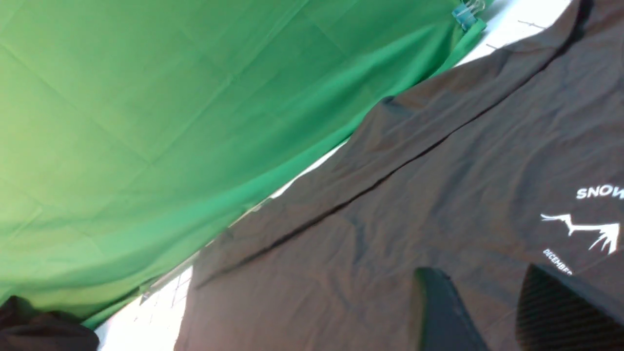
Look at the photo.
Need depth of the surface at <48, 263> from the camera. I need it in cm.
It's about 79 centimetres away.
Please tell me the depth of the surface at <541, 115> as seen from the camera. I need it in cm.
The camera is 42 centimetres from the surface at <541, 115>.
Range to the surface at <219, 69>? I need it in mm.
It's about 635 millimetres away.
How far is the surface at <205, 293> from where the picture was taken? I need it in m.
Close to 0.64 metres.
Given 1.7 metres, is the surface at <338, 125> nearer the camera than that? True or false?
True
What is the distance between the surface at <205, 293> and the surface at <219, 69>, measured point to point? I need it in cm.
Around 32 centimetres, point to point.
